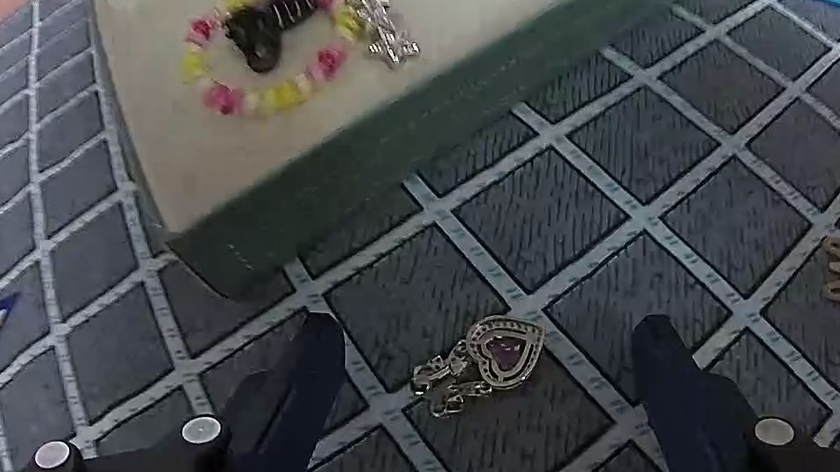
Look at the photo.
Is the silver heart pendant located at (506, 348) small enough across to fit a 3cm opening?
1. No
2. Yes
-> 2
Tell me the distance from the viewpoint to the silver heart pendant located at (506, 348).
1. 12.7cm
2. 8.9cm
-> 1
